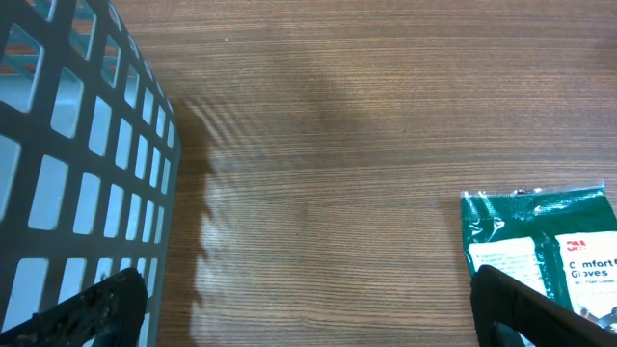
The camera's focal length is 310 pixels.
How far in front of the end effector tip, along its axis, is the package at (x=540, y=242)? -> 5.6 inches
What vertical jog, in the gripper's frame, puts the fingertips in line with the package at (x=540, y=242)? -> down 3.8 inches
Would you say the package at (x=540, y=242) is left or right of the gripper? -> right
